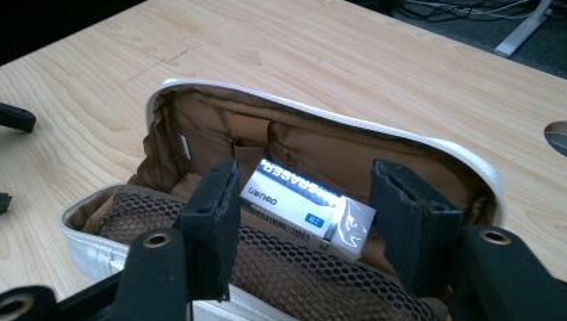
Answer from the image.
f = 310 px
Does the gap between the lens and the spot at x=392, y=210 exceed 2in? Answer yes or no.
yes

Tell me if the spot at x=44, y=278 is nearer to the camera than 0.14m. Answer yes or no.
no

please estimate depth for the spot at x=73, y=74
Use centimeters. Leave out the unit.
35.2

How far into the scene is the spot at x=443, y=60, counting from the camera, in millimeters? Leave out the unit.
347

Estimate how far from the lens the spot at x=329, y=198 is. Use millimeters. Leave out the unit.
85

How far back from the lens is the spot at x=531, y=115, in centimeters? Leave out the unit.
29.4

